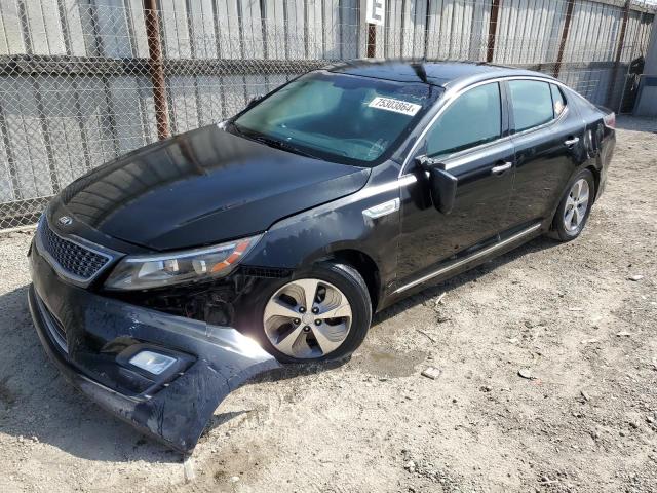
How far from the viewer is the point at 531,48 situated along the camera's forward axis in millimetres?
10422

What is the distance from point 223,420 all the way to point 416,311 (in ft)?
5.43

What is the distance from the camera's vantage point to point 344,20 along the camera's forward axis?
23.7 ft

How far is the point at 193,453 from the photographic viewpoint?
2.50 metres

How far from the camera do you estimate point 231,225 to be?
2.62 meters

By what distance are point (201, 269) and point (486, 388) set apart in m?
1.72

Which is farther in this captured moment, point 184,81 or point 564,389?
point 184,81

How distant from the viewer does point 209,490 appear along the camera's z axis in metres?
2.32

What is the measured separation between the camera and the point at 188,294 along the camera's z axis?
254 cm

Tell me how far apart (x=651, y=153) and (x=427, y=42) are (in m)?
4.21

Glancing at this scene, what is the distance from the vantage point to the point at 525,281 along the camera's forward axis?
433 centimetres

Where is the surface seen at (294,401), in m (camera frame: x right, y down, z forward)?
(-0.18, 0.83, 2.87)

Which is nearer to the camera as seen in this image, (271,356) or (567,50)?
(271,356)

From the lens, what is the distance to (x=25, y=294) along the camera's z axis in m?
3.81

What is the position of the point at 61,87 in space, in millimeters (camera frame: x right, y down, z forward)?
(-2494, -1479, 4996)

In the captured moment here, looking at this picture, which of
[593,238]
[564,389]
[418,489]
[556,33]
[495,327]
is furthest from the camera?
[556,33]

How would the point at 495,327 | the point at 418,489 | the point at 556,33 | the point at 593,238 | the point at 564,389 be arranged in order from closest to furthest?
the point at 418,489, the point at 564,389, the point at 495,327, the point at 593,238, the point at 556,33

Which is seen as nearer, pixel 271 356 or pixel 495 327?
pixel 271 356

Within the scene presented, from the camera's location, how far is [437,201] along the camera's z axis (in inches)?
128

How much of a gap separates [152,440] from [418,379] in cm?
147

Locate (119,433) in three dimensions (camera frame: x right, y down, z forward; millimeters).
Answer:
(-1009, 905, 2588)

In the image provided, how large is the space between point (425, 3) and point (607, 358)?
647cm

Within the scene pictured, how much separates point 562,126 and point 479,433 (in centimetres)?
287
